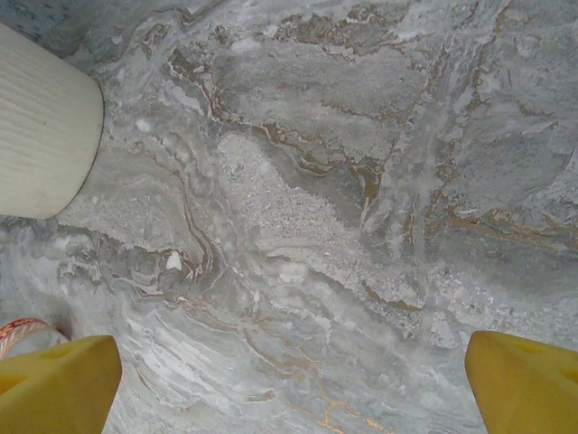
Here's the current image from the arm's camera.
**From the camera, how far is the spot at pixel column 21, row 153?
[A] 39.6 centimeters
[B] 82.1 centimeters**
[A] 39.6 centimeters

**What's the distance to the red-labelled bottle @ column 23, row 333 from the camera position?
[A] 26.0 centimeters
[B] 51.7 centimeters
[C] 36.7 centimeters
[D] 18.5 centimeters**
[C] 36.7 centimeters

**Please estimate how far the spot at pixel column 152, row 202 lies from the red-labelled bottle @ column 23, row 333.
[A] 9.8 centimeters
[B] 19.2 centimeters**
[B] 19.2 centimeters

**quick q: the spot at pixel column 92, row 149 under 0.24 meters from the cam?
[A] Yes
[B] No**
[B] No

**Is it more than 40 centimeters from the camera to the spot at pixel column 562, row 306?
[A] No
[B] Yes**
[A] No

